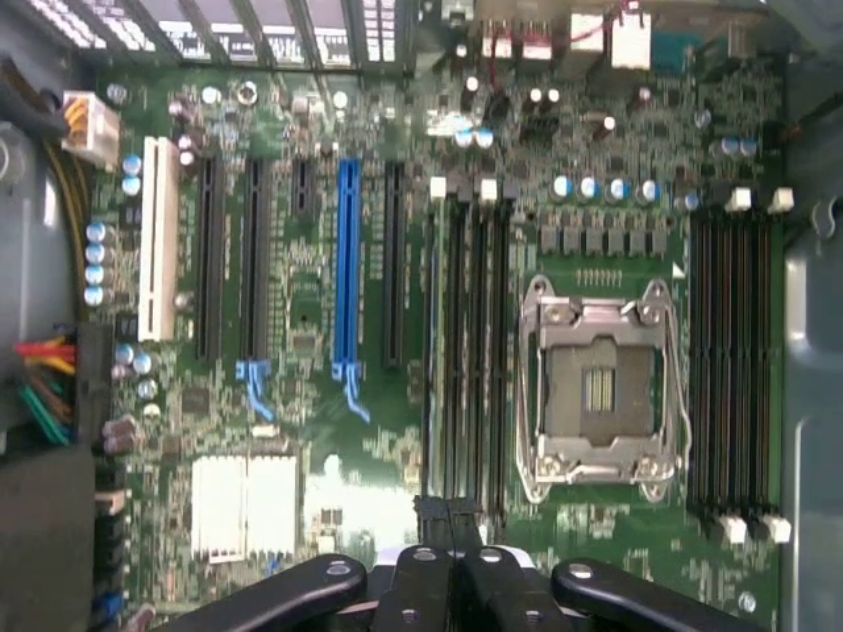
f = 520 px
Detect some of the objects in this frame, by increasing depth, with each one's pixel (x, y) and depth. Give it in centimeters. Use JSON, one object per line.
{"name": "colored wire bundle", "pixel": [45, 389], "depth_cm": 19.4}
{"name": "colored wire bundle", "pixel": [75, 113], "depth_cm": 20.6}
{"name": "white expansion slot", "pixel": [158, 250], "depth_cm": 21.7}
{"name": "white heatsink", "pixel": [241, 507], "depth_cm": 22.3}
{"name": "blue expansion slot", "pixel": [345, 369], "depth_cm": 22.6}
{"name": "black RAM slot", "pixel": [211, 217], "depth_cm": 22.7}
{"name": "black RAM slot", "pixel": [302, 169], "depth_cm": 22.7}
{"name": "black expansion slot", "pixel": [258, 175], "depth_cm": 22.7}
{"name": "black RAM slot", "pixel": [395, 228], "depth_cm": 23.4}
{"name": "black RAM slot", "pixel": [453, 411], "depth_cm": 23.5}
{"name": "green motherboard", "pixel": [320, 285], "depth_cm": 23.5}
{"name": "black expansion slot", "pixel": [428, 265], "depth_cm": 23.5}
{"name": "black RAM slot", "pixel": [501, 221], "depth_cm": 23.6}
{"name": "black expansion slot", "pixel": [477, 295], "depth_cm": 23.7}
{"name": "silver CPU socket", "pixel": [599, 395], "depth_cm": 23.8}
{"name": "black RAM slot", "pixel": [731, 290], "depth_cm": 24.2}

